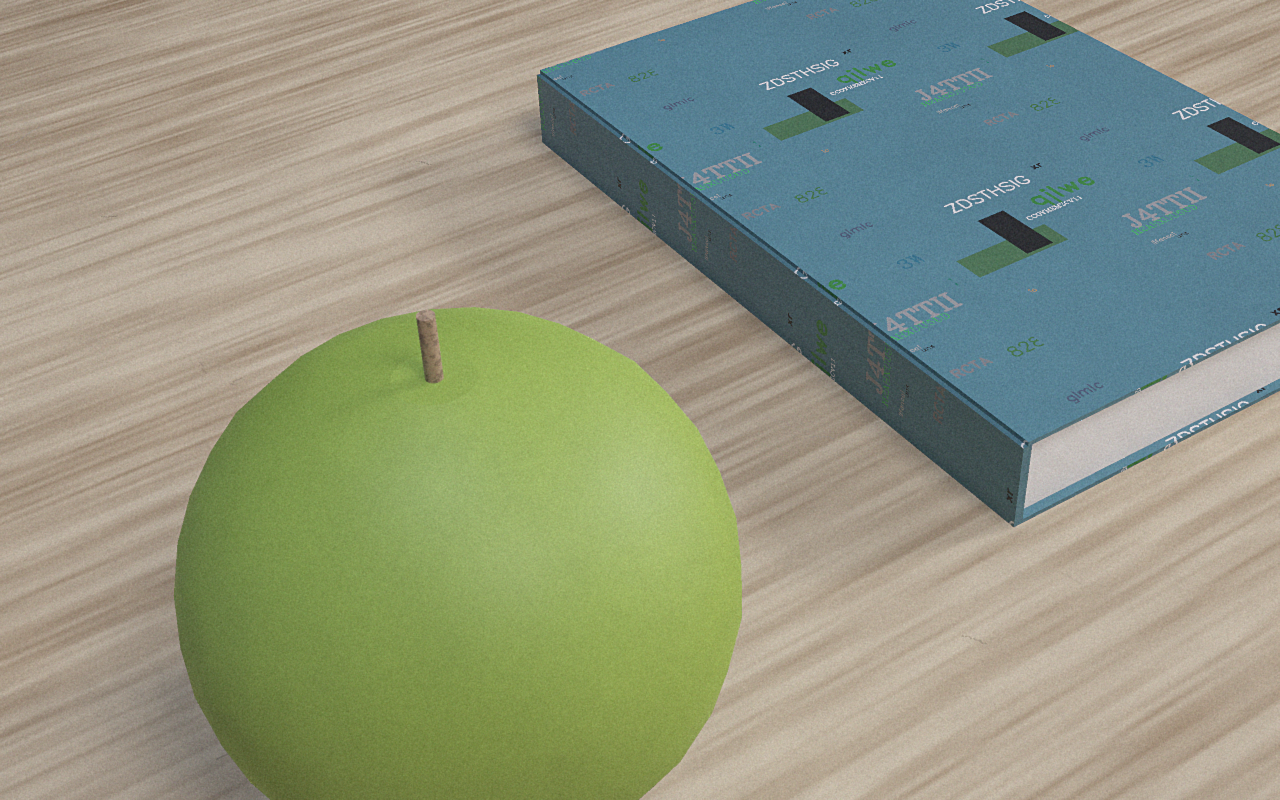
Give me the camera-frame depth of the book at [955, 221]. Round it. It's about 36 cm away.
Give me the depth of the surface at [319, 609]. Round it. It's about 22 cm away.
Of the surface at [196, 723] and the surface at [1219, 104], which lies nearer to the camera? The surface at [196, 723] is nearer the lens.
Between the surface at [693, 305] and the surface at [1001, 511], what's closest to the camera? The surface at [1001, 511] is in front.
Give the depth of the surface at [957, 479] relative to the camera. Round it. That's 32 cm.
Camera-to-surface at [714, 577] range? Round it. 24 cm, roughly.
